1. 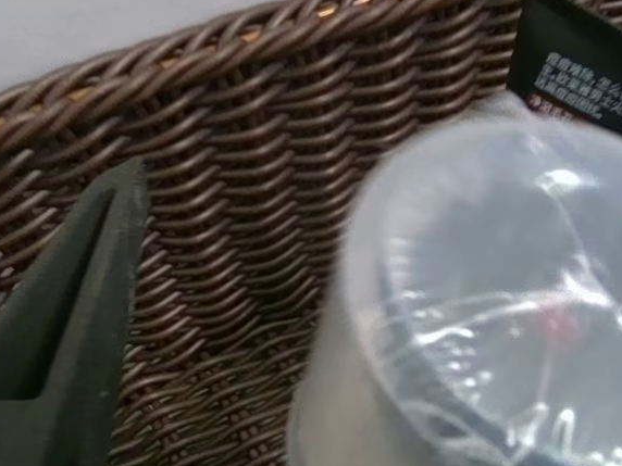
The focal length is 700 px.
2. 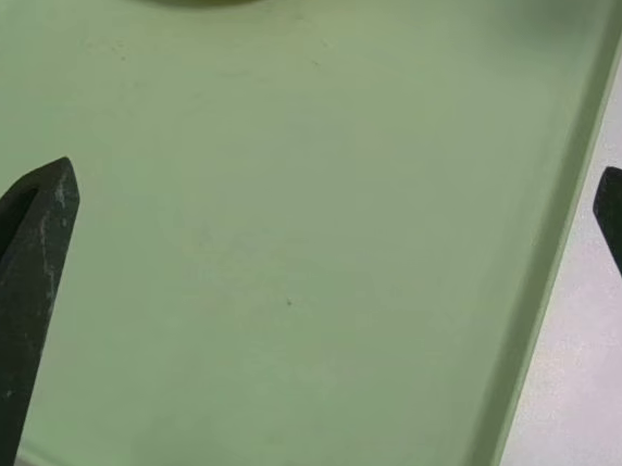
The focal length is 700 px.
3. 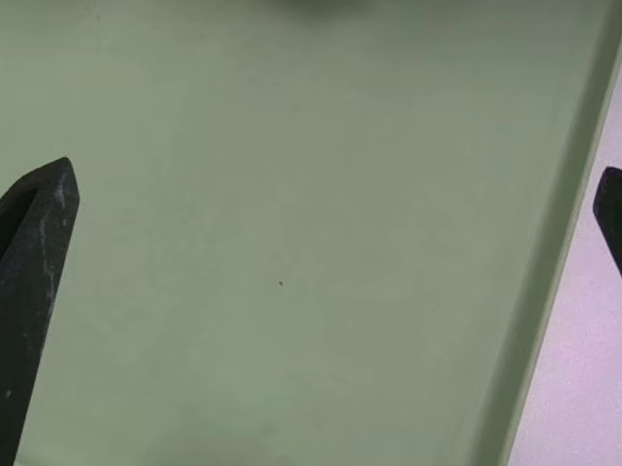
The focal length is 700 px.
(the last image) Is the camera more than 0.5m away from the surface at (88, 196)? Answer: no
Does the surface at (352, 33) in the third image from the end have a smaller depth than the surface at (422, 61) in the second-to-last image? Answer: yes
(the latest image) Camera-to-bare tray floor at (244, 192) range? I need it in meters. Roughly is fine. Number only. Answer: 0.25
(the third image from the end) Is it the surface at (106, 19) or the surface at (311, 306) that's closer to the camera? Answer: surface at (106, 19)
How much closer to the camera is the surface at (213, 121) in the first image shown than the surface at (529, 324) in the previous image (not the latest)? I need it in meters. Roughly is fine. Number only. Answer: 0.10
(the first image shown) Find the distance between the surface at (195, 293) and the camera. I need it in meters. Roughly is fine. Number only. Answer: 0.21
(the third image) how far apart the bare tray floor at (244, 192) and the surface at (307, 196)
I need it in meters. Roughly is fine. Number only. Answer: 0.02
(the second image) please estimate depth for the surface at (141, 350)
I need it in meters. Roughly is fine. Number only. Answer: 0.25
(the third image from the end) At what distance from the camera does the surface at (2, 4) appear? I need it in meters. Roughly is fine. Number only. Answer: 0.14
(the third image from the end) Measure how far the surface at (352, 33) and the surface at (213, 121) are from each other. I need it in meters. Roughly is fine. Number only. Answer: 0.04
